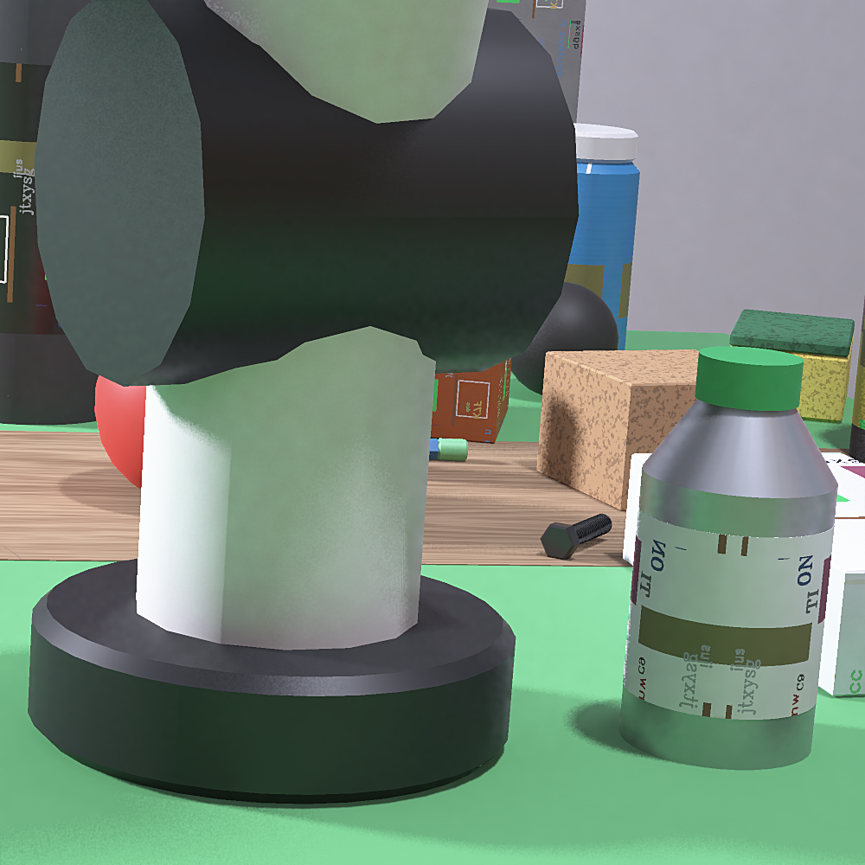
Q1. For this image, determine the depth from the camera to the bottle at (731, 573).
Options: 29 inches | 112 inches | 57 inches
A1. 29 inches

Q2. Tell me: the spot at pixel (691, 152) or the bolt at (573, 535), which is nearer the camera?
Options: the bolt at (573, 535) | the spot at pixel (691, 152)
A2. the bolt at (573, 535)

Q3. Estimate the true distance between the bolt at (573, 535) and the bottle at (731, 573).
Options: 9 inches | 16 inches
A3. 9 inches

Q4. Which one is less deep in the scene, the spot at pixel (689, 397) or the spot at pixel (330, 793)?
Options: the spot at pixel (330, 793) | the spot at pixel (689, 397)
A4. the spot at pixel (330, 793)

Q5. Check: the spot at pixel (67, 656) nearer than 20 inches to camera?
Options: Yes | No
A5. No

